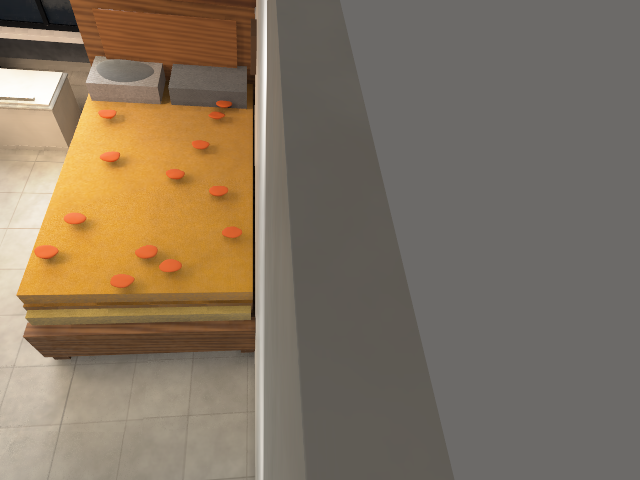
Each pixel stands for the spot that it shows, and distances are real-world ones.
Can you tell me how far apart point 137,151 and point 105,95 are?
24.91 inches

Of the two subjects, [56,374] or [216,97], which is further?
[216,97]

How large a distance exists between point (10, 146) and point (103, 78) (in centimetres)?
133.1

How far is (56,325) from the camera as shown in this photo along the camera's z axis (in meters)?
2.526

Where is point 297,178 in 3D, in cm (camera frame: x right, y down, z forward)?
(-2.2, -6.1, 42.6)

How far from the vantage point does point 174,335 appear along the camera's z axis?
263.3 centimetres

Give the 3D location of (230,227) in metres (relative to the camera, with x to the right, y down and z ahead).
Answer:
(-0.573, -0.080, 2.731)

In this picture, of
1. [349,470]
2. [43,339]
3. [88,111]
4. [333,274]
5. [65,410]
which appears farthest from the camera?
[88,111]

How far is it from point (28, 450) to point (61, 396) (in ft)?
1.075

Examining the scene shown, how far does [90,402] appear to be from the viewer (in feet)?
9.011

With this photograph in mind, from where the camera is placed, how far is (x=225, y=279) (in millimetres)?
2585

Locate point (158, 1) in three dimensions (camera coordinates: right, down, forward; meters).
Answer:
(-1.187, -1.753, 3.136)

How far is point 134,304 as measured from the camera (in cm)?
252.0

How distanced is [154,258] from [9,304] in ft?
4.374

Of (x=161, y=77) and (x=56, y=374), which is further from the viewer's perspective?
(x=161, y=77)

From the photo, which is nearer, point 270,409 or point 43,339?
point 270,409

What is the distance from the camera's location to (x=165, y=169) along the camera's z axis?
303.5 cm

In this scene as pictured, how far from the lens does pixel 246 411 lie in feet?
9.322

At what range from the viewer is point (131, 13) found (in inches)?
124.15

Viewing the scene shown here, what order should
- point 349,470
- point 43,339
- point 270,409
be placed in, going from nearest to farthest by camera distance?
point 349,470
point 270,409
point 43,339

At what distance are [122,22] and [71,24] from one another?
1.338 metres

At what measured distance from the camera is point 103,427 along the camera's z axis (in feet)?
8.771

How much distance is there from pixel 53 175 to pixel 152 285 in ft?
6.742
